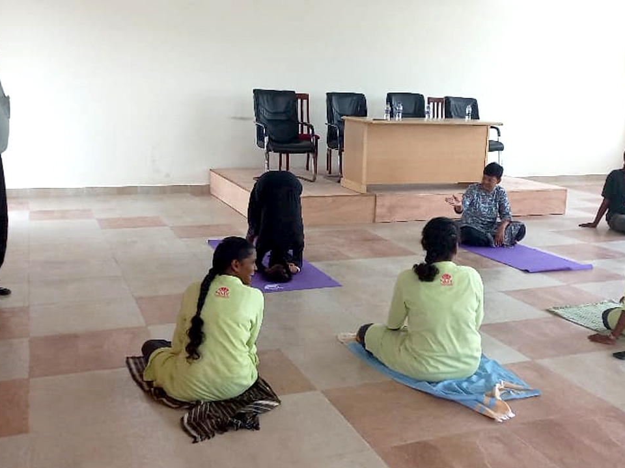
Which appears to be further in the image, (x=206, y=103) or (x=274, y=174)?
(x=206, y=103)

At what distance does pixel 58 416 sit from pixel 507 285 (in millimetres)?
3342

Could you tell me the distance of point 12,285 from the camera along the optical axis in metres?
4.70

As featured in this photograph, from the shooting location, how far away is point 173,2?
8369 mm

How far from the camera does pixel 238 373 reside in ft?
9.42

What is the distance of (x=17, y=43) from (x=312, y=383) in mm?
6444

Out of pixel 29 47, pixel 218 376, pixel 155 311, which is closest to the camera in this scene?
pixel 218 376

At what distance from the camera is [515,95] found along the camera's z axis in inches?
410

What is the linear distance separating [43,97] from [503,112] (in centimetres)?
654

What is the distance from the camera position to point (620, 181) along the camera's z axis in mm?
6842

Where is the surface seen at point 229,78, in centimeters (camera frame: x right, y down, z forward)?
(-107, -201, 879)

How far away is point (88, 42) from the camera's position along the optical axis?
8.14 meters

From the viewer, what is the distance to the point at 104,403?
299 cm

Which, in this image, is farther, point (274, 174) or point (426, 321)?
point (274, 174)

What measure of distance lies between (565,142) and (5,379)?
9.73 meters

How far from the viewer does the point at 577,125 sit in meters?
10.9

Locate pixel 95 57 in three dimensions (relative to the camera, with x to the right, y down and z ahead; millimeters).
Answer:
(-2604, -2121, 8198)

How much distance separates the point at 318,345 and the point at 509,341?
1.11 meters

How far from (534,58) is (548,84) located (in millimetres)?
492

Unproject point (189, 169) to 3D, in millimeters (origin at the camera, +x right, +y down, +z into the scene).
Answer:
(-1611, -847, 8906)

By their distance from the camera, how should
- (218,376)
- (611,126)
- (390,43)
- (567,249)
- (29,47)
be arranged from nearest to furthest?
(218,376)
(567,249)
(29,47)
(390,43)
(611,126)

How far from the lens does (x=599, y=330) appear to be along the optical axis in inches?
159

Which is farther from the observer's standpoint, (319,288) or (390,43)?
(390,43)
